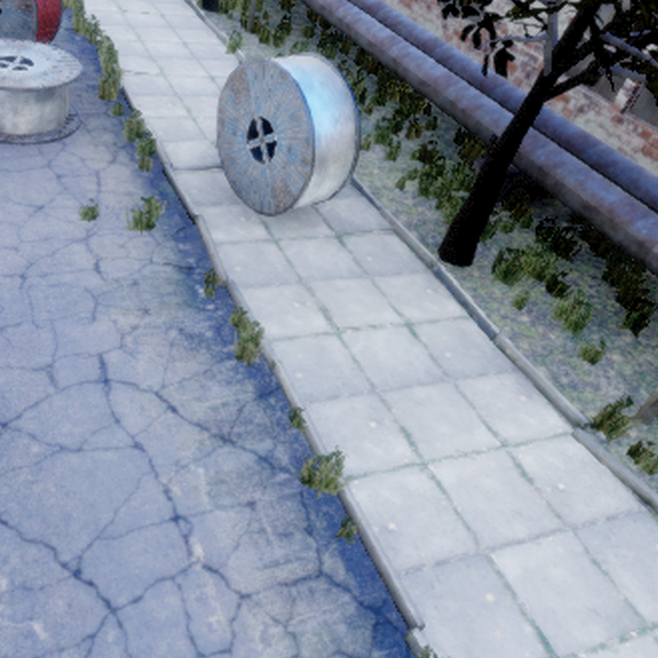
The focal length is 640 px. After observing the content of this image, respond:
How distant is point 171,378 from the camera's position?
21.6 feet

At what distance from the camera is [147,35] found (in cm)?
1455

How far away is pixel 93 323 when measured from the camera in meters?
6.88

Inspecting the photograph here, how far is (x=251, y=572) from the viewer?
5.17 metres

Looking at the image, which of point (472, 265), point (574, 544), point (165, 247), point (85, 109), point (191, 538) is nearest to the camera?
point (191, 538)

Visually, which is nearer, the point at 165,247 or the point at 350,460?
the point at 350,460

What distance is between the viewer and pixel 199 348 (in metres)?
7.05

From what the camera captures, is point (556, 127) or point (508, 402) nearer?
point (508, 402)

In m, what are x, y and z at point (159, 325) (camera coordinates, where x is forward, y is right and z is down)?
(7.15, -1.97, -0.03)

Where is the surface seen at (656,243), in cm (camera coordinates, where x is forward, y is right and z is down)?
(913, 404, -105)

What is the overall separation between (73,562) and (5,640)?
2.46ft

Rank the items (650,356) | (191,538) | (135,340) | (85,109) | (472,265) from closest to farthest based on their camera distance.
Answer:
(191,538)
(135,340)
(650,356)
(472,265)
(85,109)

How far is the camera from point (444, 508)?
628 cm

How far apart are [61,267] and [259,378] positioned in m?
2.88

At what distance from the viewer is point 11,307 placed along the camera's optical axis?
6.71 m

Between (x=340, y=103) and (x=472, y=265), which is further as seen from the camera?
(x=472, y=265)

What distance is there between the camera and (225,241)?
28.9 ft

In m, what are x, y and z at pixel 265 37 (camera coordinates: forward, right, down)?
(15.73, -1.63, -6.99)

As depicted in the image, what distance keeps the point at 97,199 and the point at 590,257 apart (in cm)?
764

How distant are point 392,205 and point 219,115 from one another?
3129 mm

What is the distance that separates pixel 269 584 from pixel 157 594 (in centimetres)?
92

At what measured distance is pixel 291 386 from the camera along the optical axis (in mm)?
6771

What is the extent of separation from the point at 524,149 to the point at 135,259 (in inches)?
251
